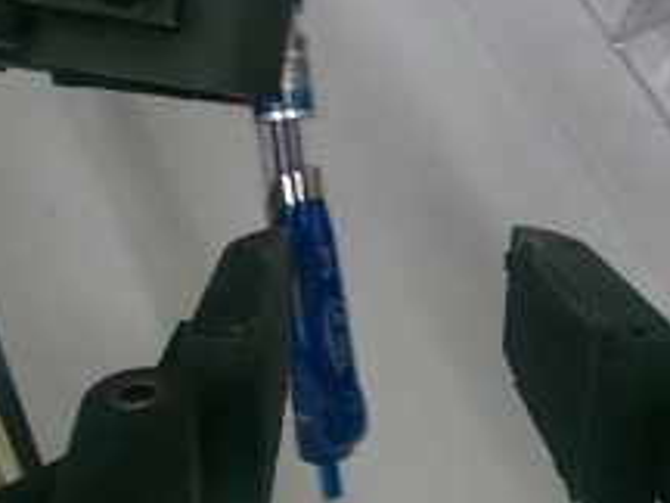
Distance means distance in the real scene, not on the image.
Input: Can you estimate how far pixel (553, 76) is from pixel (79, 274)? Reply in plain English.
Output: It comes to 20.9 cm.
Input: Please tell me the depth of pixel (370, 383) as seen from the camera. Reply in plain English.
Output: It's roughly 25.2 cm from the lens.
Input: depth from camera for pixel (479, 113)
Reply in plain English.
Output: About 26.9 cm from the camera.
